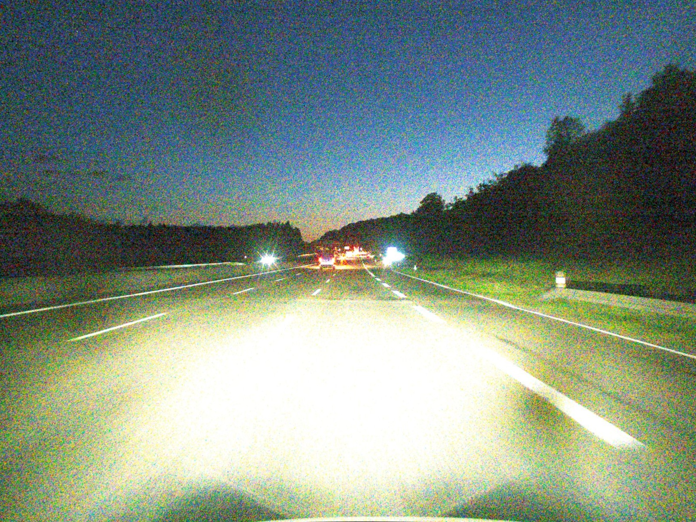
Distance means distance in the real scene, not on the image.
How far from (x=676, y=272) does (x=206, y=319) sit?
599 inches

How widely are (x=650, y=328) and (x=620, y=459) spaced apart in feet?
35.6

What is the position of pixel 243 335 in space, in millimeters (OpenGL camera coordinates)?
(-2151, -1472, -14553)

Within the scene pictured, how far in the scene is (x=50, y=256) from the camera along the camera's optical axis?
73998 mm

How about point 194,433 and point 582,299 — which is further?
point 582,299

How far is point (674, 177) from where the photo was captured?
26.5 m

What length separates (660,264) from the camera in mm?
24878

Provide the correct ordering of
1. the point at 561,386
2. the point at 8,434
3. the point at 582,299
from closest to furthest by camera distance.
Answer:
the point at 8,434, the point at 561,386, the point at 582,299

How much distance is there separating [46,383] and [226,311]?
1224 cm

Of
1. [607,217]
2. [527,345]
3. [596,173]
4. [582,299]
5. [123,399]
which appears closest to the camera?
[123,399]

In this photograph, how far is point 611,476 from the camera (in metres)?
5.25

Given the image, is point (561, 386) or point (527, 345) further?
point (527, 345)

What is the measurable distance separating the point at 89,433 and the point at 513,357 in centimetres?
715

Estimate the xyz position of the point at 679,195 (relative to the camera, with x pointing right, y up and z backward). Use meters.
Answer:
(12.62, 2.36, -26.49)

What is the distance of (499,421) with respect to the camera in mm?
7057

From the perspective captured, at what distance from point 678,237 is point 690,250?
2.20 ft

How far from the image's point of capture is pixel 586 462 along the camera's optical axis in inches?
218

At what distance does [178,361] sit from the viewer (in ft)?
35.6

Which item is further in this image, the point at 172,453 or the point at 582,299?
the point at 582,299

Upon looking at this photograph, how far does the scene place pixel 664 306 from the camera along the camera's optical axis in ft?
51.4

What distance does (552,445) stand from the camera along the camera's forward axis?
6012 millimetres

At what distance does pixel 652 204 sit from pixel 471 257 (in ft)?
118

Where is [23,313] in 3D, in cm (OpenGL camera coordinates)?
(-926, -142, -2025)
